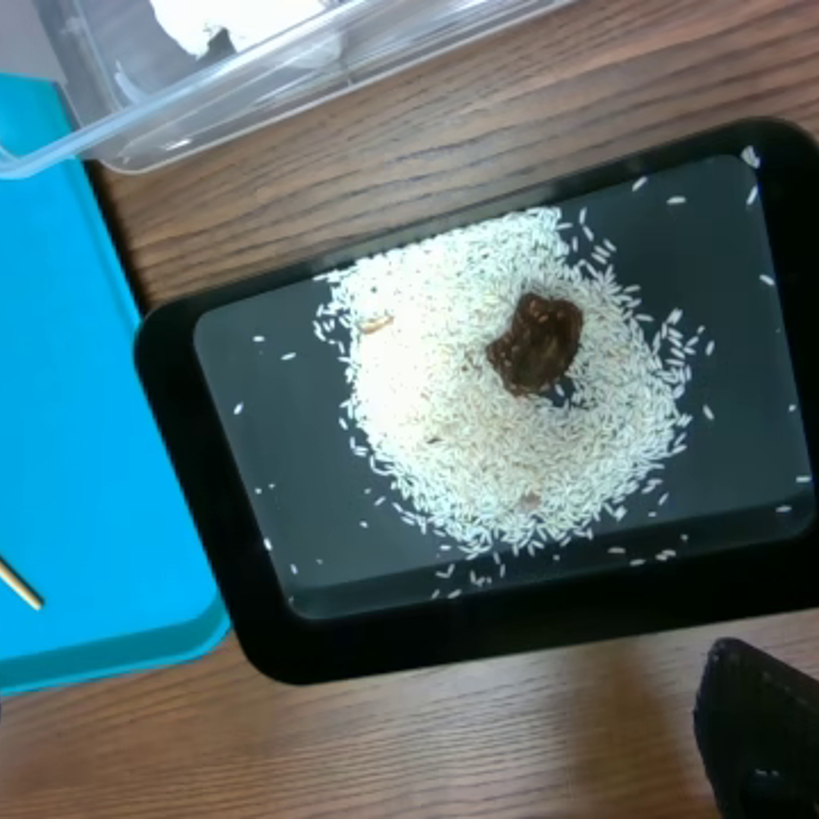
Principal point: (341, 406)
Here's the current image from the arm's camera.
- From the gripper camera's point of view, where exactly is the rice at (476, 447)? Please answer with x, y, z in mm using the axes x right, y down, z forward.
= (61, 18, 333)
